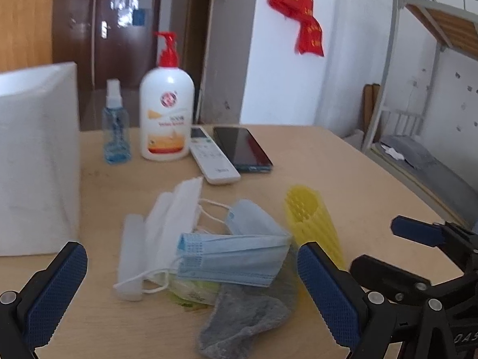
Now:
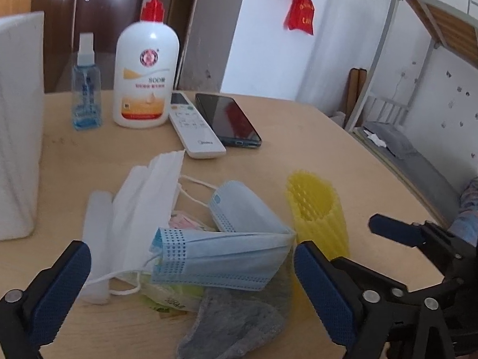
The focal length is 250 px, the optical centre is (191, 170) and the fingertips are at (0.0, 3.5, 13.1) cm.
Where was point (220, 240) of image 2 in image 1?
[229, 240]
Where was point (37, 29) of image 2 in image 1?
[72, 79]
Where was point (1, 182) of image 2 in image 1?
[55, 204]
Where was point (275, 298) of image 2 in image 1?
[282, 295]
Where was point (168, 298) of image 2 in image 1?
[190, 292]
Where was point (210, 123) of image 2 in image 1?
[226, 153]
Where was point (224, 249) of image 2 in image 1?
[232, 247]
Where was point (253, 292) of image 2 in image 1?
[261, 288]
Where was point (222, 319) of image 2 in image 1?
[236, 310]
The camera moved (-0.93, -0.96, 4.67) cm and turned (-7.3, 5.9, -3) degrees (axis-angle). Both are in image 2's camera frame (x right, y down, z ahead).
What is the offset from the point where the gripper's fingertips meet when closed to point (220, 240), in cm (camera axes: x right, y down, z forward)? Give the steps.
In image 1: (229, 240)
Lens distortion: small
With the camera's turn undone = (229, 240) rotated by (7.3, -5.9, 3) degrees = (200, 207)
Shift in y = 207 − 240 = -33 px
Pixels from centre = 207 − 170 = 37 px
Depth = (focal length × move down − pixels from centre × move ahead) / shift = (250 × (-0.96) − 37 × 4.67) / (-33) = (-240 − 172.79) / (-33) = -412.79 / (-33) = 12.5 cm
Right of the camera = (x − centre x) × depth / focal length = (220 − 191) × 12.5 / 250 = 1.4 cm
Down from the camera = (y − centre y) × depth / focal length = (240 − 170) × 12.5 / 250 = 3.5 cm
From the fingertips = (right, down, depth) − fingertips = (1.4, 3.5, 12.5) − (0.0, 3.5, 13.1) = (1.4, 0.0, -0.6) cm
Would the fingertips close on that exact spot? yes
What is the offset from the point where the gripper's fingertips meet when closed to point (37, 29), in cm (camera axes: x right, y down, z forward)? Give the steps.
In image 1: (72, 79)
Lens distortion: too large to triangulate
Depth ≈ 18.0 cm
Right of the camera ≈ -15.1 cm
Down from the camera ≈ -13.8 cm
From the fingertips = (right, down, depth) − fingertips = (-15.1, -13.8, 18.0) − (0.0, 3.5, 13.1) = (-15.1, -17.3, 4.9) cm
Would the fingertips close on that exact spot? no
